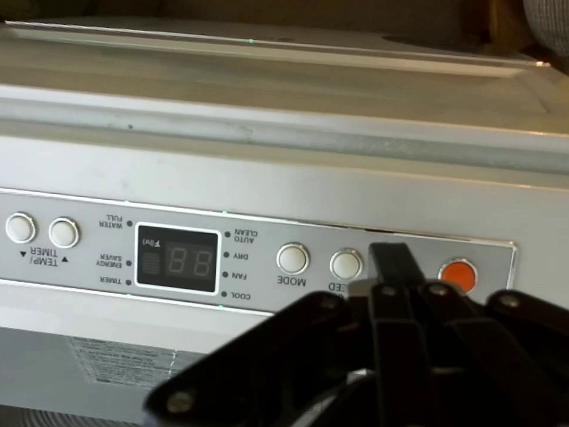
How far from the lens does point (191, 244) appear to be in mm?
216

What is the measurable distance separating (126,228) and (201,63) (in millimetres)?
128

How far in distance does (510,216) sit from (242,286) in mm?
130

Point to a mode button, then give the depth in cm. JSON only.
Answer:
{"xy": [293, 258], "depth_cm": 20.8}

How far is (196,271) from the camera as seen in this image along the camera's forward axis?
0.22 meters

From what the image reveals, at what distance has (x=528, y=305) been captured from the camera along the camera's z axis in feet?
0.37

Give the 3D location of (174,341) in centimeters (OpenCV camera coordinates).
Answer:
(-5.6, 6.6, 22.6)

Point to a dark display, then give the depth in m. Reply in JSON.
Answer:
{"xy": [178, 258], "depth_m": 0.218}

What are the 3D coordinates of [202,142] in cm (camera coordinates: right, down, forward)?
(-4.0, -3.5, 21.9)

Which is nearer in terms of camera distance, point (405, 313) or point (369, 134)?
point (405, 313)

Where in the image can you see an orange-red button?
[459,276]

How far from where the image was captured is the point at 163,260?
0.22 meters

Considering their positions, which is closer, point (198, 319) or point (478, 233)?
point (478, 233)

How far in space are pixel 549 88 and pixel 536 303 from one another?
0.20m

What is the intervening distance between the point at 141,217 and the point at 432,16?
2.903 feet

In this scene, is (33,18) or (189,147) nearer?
(189,147)

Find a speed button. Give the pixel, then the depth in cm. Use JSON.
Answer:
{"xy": [346, 264], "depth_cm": 20.5}

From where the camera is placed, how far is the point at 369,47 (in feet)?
1.14

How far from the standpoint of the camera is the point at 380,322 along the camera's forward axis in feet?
0.34

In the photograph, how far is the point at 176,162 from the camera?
0.690 ft

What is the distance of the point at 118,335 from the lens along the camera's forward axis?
0.23 metres
